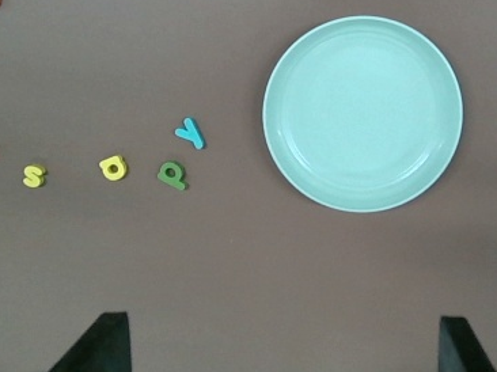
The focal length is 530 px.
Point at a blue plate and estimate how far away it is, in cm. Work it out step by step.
Pixel: (364, 99)
Edges: (264, 114), (462, 114)
Span in pixels = 462 − 264 = 198 px
Real span ≈ 19.7 cm
Depth = focal length × real span / span in pixels = 530 × 19.7 / 198 = 52.7 cm
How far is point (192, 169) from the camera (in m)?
0.572
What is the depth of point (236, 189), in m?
0.574
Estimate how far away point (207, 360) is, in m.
0.622
